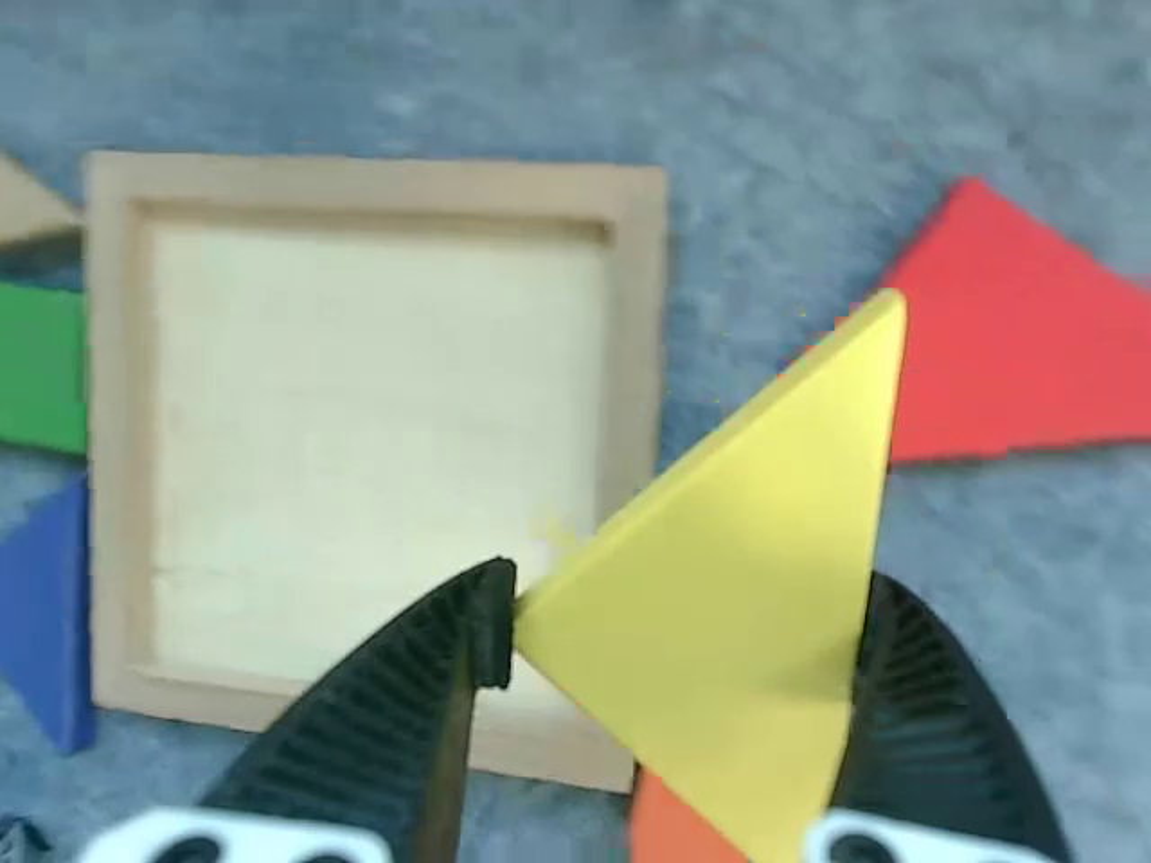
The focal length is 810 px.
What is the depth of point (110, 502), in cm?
17.6
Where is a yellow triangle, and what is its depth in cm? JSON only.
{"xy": [738, 630], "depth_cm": 10.9}
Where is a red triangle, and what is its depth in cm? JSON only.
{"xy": [1026, 360], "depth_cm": 14.4}
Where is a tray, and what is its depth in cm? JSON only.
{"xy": [639, 360], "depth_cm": 15.5}
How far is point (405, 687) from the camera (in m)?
0.093
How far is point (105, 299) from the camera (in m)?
0.171
